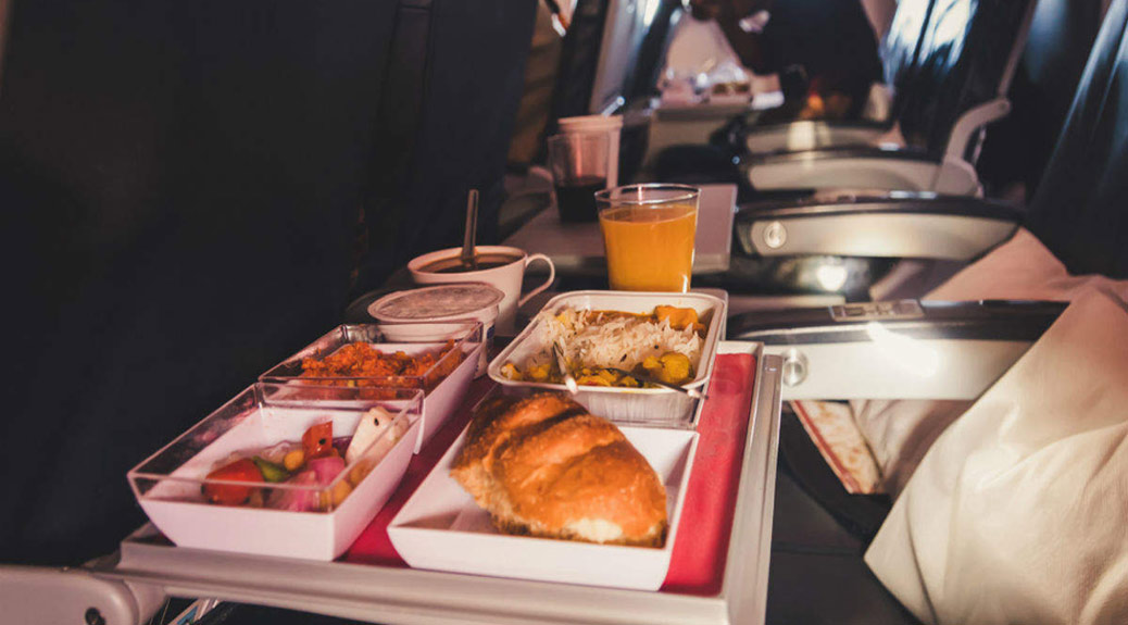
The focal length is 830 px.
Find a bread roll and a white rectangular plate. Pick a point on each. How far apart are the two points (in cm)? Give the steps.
Bread roll: pixel (561, 474), depth: about 44.1 cm
White rectangular plate: pixel (499, 554), depth: about 41.9 cm
Offset in the image plane: about 4.8 cm
Depth offset = 44.1 - 41.9 = 2.2 cm
Straight-line distance = sqrt(offset in the image plane^2 + depth offset^2) = sqrt(4.8^2 + 2.2^2) = 5.3 cm
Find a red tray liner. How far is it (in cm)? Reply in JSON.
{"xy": [696, 507], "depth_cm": 47.7}
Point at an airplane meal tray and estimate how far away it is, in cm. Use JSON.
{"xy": [438, 596], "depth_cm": 42.2}
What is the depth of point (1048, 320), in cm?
69.7
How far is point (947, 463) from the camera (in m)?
0.68
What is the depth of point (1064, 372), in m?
0.65
